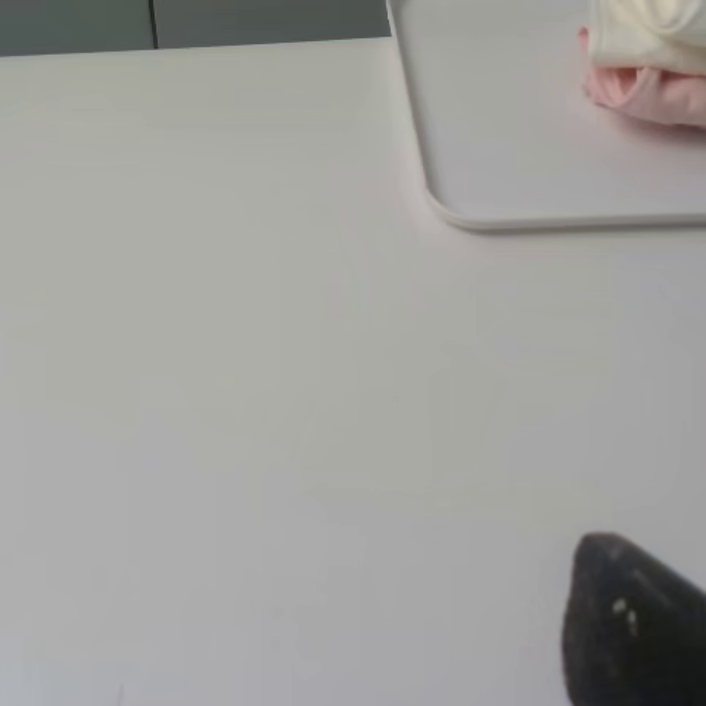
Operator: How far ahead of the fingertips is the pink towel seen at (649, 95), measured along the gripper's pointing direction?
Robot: Approximately 38.7 cm.
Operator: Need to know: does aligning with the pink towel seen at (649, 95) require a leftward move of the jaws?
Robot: No.
